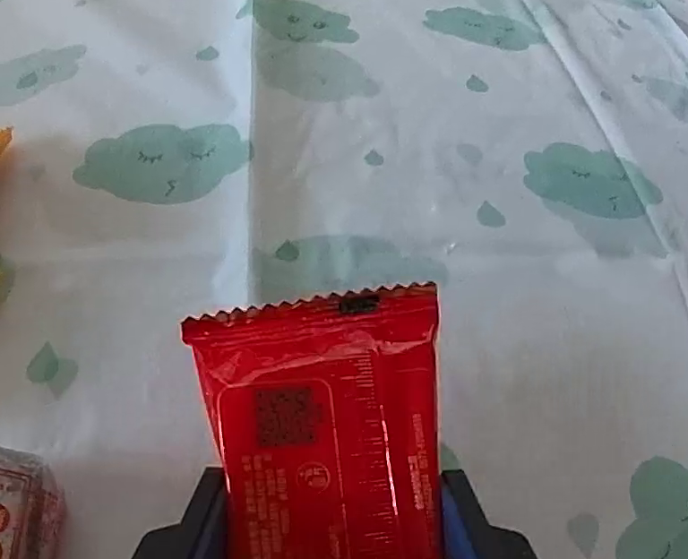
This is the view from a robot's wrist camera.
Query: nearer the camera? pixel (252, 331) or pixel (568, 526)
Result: pixel (252, 331)
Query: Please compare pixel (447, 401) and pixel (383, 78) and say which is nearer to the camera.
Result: pixel (447, 401)
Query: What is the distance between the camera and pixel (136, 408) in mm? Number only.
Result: 150
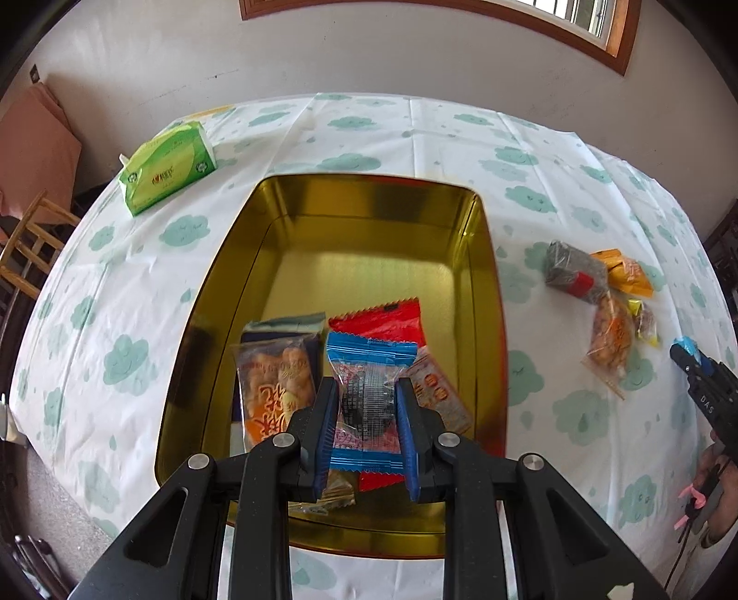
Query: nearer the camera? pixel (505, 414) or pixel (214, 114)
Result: pixel (505, 414)
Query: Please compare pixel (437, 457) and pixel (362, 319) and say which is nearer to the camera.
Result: pixel (437, 457)
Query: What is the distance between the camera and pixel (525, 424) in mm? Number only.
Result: 162
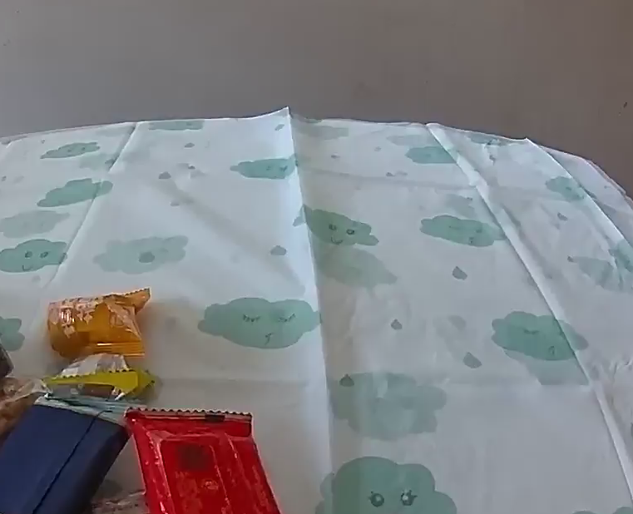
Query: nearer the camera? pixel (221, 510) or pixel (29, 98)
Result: pixel (221, 510)
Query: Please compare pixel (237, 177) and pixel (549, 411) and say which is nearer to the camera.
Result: pixel (549, 411)
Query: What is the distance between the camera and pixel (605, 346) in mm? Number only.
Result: 315
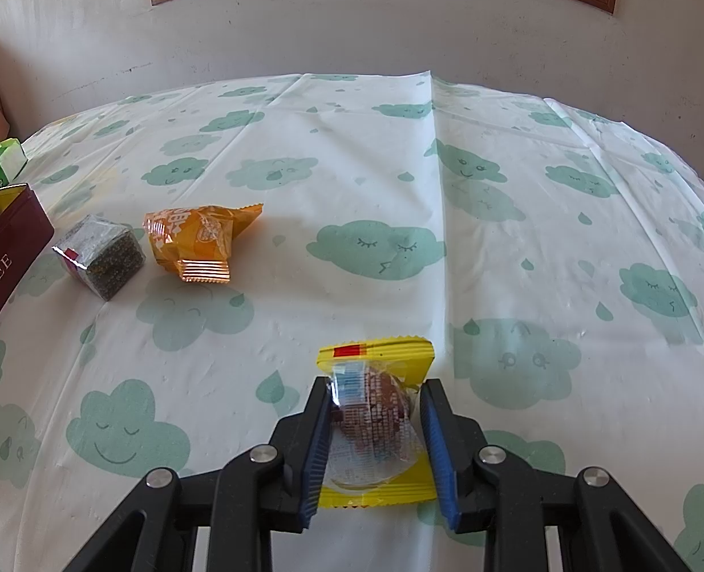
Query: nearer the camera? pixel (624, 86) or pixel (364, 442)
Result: pixel (364, 442)
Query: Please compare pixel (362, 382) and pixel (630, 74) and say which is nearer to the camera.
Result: pixel (362, 382)
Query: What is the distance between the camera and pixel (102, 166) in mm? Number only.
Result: 288
